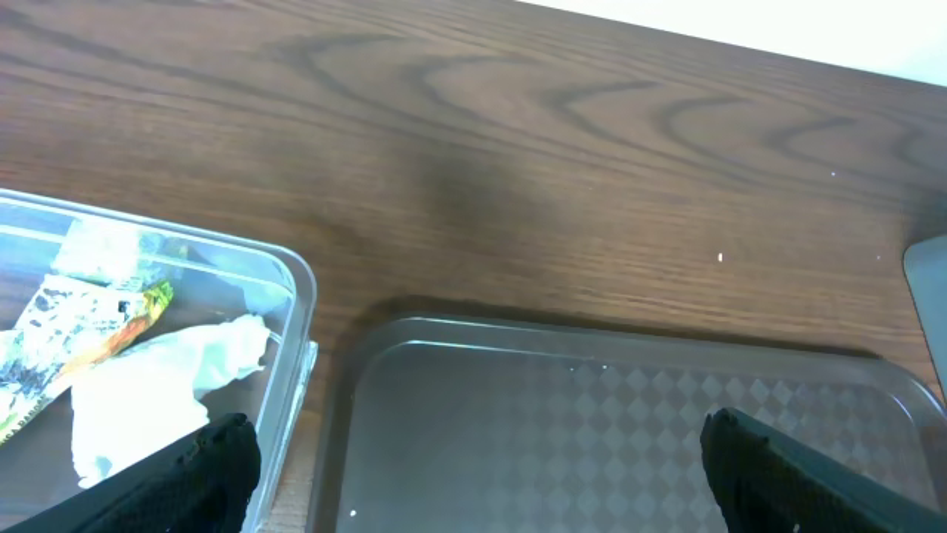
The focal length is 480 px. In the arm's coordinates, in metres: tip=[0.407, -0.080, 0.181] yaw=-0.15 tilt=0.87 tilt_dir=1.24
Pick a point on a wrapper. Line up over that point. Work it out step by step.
Wrapper: at (89, 320)
Going straight down, the gripper lands at: (401, 455)
Gap right in the image ≈ -0.149 m
Gap up in the image ≈ 0.053 m
Image right, in the arm's axes = (cos(yaw), sin(yaw)) = (cos(-0.15), sin(-0.15)) = (0.989, -0.149)
Image up, in the arm's axes = (-sin(yaw), cos(yaw)) = (0.149, 0.989)
Move = gap right · image right + gap up · image up = -0.149 · (0.989, -0.149) + 0.053 · (0.149, 0.989) = (-0.139, 0.075) m
New position = tip + move = (0.407, -0.080) + (-0.139, 0.075) = (0.268, -0.005) m
Distance to move = √((-0.139)² + 0.075²) = 0.158 m
Lined up already (within 0.02 m)? 0.158 ≥ 0.02, so no
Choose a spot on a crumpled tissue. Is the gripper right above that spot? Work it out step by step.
Crumpled tissue: at (148, 393)
Going straight down, the gripper lands at: (401, 455)
Gap right in the image ≈ -0.124 m
Gap up in the image ≈ 0.025 m
Image right, in the arm's axes = (cos(yaw), sin(yaw)) = (cos(-0.15), sin(-0.15)) = (0.989, -0.149)
Image up, in the arm's axes = (-sin(yaw), cos(yaw)) = (0.149, 0.989)
Move = gap right · image right + gap up · image up = -0.124 · (0.989, -0.149) + 0.025 · (0.149, 0.989) = (-0.119, 0.043) m
New position = tip + move = (0.407, -0.080) + (-0.119, 0.043) = (0.288, -0.037) m
Distance to move = √((-0.119)² + 0.043²) = 0.127 m
Lined up (within 0.02 m)? 0.127 ≥ 0.02, so no
